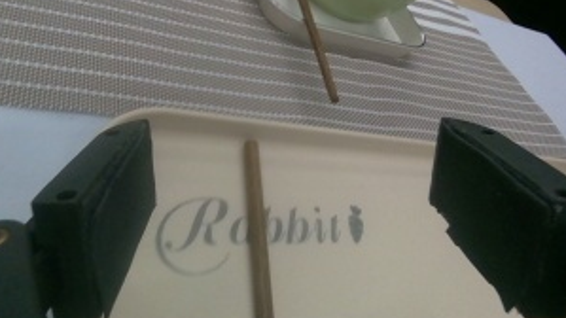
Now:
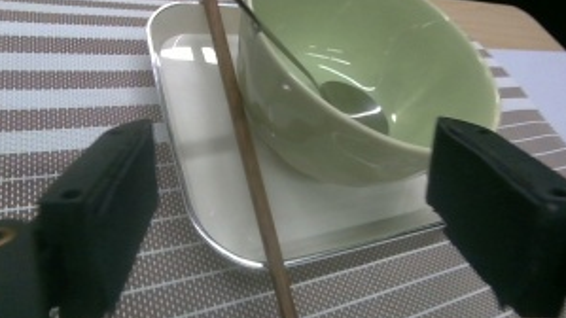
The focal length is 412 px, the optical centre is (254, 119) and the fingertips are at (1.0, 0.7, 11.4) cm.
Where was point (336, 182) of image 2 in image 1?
[352, 17]
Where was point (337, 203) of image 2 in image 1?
[351, 31]
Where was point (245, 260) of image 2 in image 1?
[292, 15]
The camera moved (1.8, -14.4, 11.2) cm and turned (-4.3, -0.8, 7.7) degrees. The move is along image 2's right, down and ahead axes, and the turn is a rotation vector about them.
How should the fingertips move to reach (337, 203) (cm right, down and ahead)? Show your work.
In image 1: (351, 31)
Lens distortion: small
With the camera's turn undone = (351, 31) rotated by (4.3, 0.8, -7.7) degrees = (344, -15)
Disparity in y = -15 − 203 = -218 px
Pixels from centre = -15 − 119 = -134 px
Depth = (focal length × move down − pixels from centre × move ahead) / disparity = (412 × (-14.4) − (-134) × 11.2) / (-218) = (-5932.8 − (-1500.8)) / (-218) = -4432 / (-218) = 20.3 cm
Right of the camera = (x − centre x) × depth / focal length = (337 − 254) × 20.3 / 412 = 4.1 cm
Down from the camera = (y − centre y) × depth / focal length = (203 − 119) × 20.3 / 412 = 4.1 cm
Offset = (right, down, depth) − fingertips = (4.1, 4.1, 20.3) − (1.0, 0.7, 11.4) = (3.1, 3.4, 8.9) cm
Between the fingers? no
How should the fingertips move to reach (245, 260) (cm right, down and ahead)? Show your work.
In image 1: (292, 15)
Lens distortion: small
With the camera's turn undone = (292, 15) rotated by (4.3, 0.8, -7.7) degrees = (282, -23)
Disparity in y = -23 − 260 = -283 px
Pixels from centre = -23 − 119 = -142 px
Depth = (focal length × move down − pixels from centre × move ahead) / disparity = (412 × (-14.4) − (-142) × 11.2) / (-283) = (-5932.8 − (-1590.4)) / (-283) = -4342.4 / (-283) = 15.3 cm
Right of the camera = (x − centre x) × depth / focal length = (245 − 254) × 15.3 / 412 = -0.3 cm
Down from the camera = (y − centre y) × depth / focal length = (260 − 119) × 15.3 / 412 = 5.2 cm
Offset = (right, down, depth) − fingertips = (-0.3, 5.2, 15.3) − (1.0, 0.7, 11.4) = (-1.3, 4.5, 3.9) cm
Between the fingers? no
